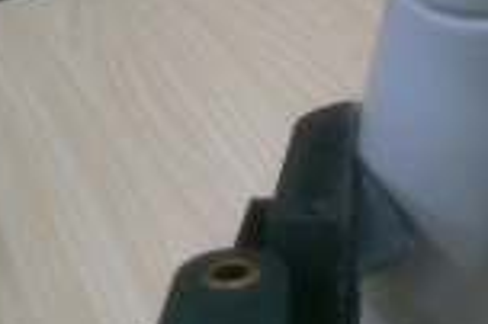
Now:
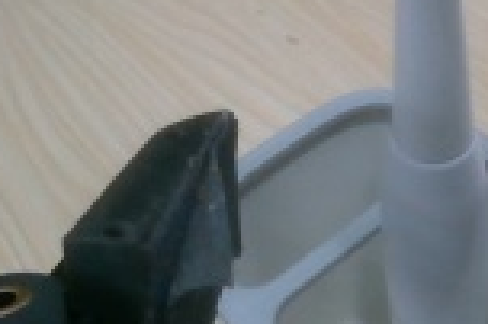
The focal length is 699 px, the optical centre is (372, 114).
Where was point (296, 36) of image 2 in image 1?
[361, 53]
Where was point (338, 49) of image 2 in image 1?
hidden
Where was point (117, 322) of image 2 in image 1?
on the gripper
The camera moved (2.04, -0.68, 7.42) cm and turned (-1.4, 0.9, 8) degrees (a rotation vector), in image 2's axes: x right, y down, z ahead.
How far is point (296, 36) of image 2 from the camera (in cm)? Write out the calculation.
In image 1: (361, 53)
Lens distortion: small
With the camera's turn undone = (361, 53) rotated by (1.4, -0.9, -8) degrees = (340, 39)
Parallax in x = 340 − 296 = 44 px
Pixels from centre = 340 − 372 = -32 px
Depth = (focal length × move right − pixels from centre × move ahead) ÷ parallax = (699 × 2.04 − (-32) × 7.42) ÷ 44 = (1425.96 − (-237.44)) ÷ 44 = 1663.4 ÷ 44 = 37.8 cm
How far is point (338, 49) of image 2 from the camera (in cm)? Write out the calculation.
In image 1: hidden, so can't triangulate
Depth ≈ 36.9 cm
